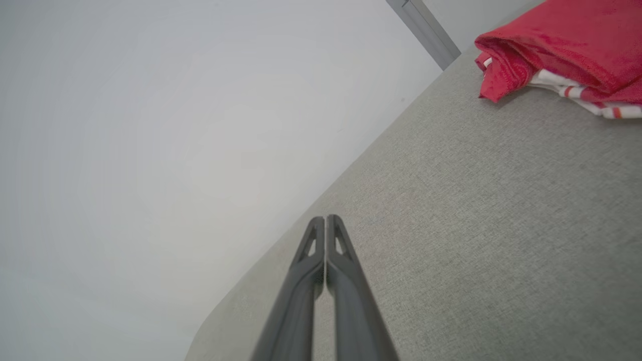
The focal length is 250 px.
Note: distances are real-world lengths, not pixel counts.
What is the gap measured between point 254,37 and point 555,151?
19.00 inches

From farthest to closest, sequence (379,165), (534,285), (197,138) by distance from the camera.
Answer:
(197,138)
(379,165)
(534,285)

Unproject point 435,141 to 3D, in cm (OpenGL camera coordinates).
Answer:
(13.6, 4.5, -29.2)

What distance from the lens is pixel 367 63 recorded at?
1.687 feet

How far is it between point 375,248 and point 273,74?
39.3cm

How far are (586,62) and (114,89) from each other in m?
0.64

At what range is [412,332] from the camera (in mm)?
189

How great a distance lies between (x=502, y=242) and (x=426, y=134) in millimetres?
174

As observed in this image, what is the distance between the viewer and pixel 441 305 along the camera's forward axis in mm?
184

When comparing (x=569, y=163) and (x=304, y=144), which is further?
(x=304, y=144)

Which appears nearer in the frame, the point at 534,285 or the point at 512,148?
the point at 534,285

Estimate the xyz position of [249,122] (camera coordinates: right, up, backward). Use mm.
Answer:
(-146, 119, -516)

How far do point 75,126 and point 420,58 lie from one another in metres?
0.71

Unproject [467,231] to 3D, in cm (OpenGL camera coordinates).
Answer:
(11.9, -4.2, -19.8)

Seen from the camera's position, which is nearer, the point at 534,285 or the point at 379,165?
the point at 534,285

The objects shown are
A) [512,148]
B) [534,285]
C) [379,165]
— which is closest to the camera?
[534,285]

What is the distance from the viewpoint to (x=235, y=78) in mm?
484

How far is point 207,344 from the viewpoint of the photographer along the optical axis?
0.52 metres

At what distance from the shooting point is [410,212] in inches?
10.02

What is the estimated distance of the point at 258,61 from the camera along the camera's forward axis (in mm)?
480

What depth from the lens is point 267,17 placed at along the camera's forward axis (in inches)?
18.00

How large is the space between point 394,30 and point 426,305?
511 mm

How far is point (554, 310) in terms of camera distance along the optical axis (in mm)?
134
